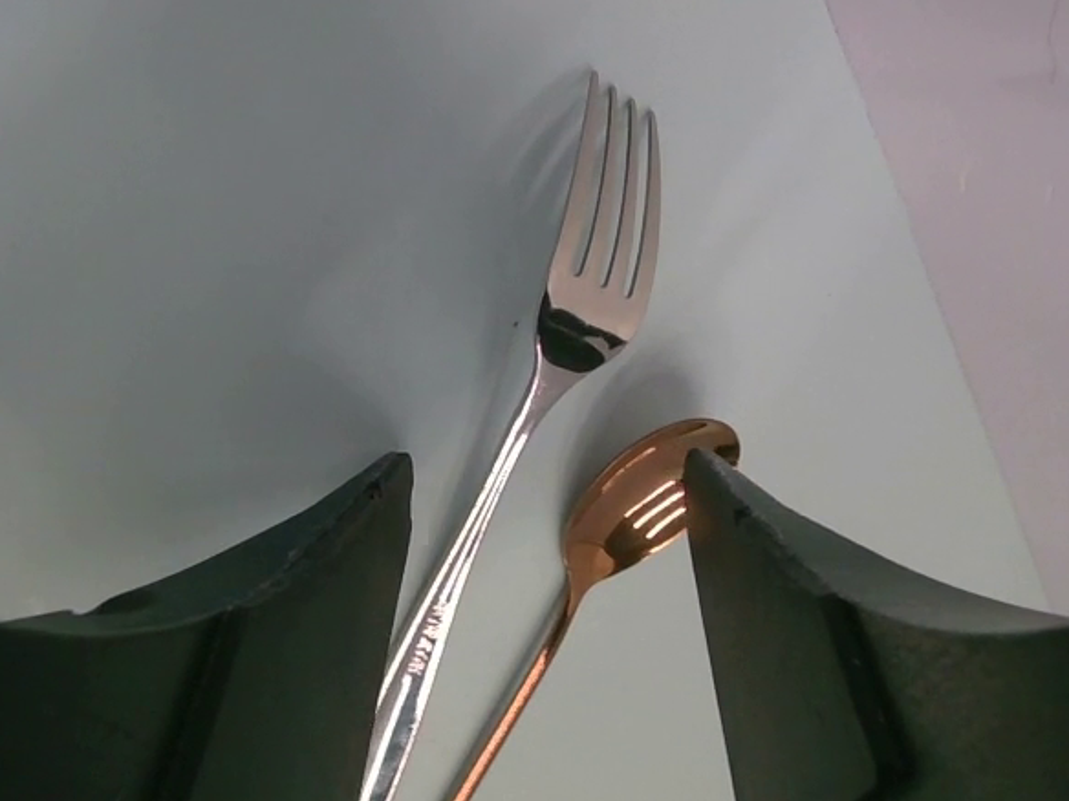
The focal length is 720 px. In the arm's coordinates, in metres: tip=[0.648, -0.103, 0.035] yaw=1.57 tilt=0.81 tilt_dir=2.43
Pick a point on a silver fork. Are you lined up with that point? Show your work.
Silver fork: pixel (588, 304)
Spot straight below the gripper: (517, 445)
Offset right in the picture: about 0.009 m
Offset up in the picture: about 0.033 m
Picture right, in the arm's axes = (cos(yaw), sin(yaw)) = (cos(1.57), sin(1.57)) = (0.001, 1.000)
Picture up, in the arm's axes = (-sin(yaw), cos(yaw)) = (-1.000, 0.001)
Move = offset right * picture right + offset up * picture up = 0.009 * (0.001, 1.000) + 0.033 * (-1.000, 0.001) = (-0.033, 0.009) m
Target = tip + move = (0.648, -0.103) + (-0.033, 0.009) = (0.615, -0.094) m
Length of the move = sqrt((-0.033)^2 + 0.009^2) = 0.034 m
Lined up (within 0.02 m)? 0.034 >= 0.02, so no
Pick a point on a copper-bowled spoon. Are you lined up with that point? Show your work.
Copper-bowled spoon: pixel (639, 509)
Spot straight below the gripper: (517, 445)
Offset right in the picture: about 0.026 m
Offset up in the picture: about -0.019 m
Picture right, in the arm's axes = (cos(yaw), sin(yaw)) = (cos(1.57), sin(1.57)) = (0.001, 1.000)
Picture up, in the arm's axes = (-sin(yaw), cos(yaw)) = (-1.000, 0.001)
Move = offset right * picture right + offset up * picture up = 0.026 * (0.001, 1.000) + (-0.019) * (-1.000, 0.001) = (0.019, 0.026) m
Target = tip + move = (0.648, -0.103) + (0.019, 0.026) = (0.667, -0.077) m
Length of the move = sqrt(0.019^2 + 0.026^2) = 0.032 m
Lined up (within 0.02 m)? 0.032 >= 0.02, so no
